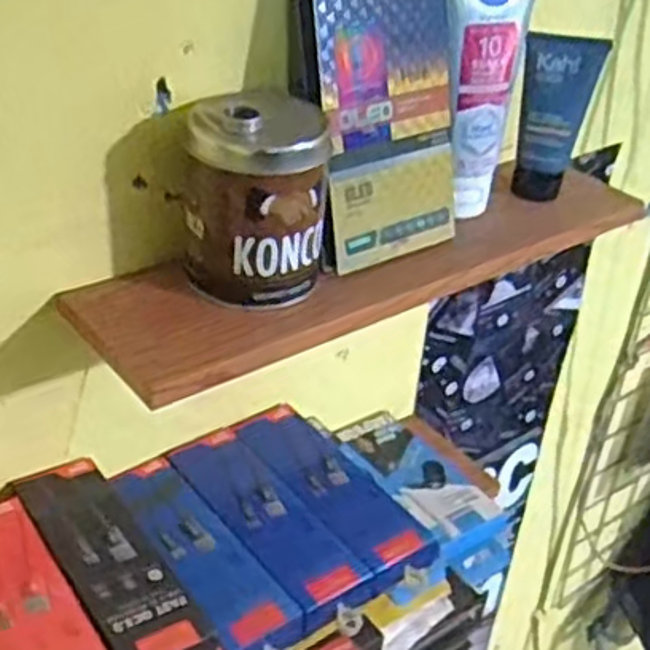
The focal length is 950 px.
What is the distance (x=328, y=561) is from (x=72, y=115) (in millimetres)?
287

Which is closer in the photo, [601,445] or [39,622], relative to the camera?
[39,622]

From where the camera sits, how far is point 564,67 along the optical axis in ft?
2.03

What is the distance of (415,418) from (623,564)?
614 millimetres

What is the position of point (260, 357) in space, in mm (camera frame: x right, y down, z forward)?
(-33, 17, 487)

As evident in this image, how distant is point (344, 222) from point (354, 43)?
0.316ft

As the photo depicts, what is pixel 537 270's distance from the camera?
2.676 feet

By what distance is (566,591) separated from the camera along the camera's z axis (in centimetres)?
122.6

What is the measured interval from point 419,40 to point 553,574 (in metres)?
0.83

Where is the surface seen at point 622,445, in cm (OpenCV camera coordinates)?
(33.5, 13.6, 109.8)

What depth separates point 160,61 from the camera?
1.580 ft

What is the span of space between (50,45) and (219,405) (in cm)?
27.9

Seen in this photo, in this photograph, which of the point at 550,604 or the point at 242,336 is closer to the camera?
the point at 242,336

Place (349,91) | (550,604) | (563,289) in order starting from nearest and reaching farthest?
(349,91), (563,289), (550,604)

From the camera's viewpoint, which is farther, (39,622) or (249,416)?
(249,416)

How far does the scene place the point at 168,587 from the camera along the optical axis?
49.1 centimetres

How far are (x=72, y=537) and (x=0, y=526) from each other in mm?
40

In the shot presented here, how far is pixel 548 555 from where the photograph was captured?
1.15 meters

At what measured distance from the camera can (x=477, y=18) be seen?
55.6cm

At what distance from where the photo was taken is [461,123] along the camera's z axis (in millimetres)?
587

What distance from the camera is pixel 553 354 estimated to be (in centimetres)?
90.4

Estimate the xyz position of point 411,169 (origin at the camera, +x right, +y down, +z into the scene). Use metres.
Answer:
(0.050, -0.090, 0.555)

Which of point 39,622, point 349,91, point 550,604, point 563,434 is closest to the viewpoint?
point 39,622
